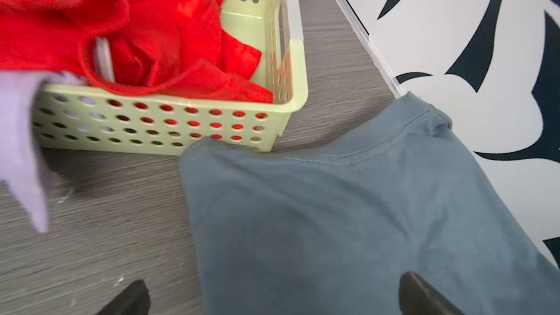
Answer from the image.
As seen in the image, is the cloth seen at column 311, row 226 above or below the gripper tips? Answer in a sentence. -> In the image, the cloth seen at column 311, row 226 is above the gripper tips.
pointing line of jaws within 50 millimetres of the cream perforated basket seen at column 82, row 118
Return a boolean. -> False
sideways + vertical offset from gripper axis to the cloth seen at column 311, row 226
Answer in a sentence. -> Go 28 millimetres right and 64 millimetres down.
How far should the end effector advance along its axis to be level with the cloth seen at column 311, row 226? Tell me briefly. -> Roughly 91 millimetres ahead of the tips.
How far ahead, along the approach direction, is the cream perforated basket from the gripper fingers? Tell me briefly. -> 88 millimetres from the fingertips.
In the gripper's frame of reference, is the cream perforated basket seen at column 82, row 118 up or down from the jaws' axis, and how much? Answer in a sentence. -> It's 24 millimetres up in the gripper's frame.
